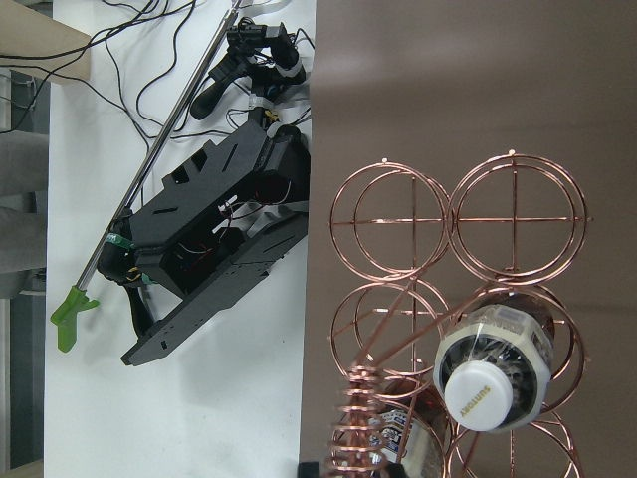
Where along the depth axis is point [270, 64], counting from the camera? roughly 71.8 centimeters
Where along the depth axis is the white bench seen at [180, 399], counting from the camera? roughly 85.1 centimeters
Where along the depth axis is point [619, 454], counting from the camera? roughly 47.4 centimeters
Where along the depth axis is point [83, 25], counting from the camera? roughly 96.6 centimeters
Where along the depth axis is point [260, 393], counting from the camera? roughly 77.8 centimeters
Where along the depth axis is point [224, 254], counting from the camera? roughly 74.4 centimeters
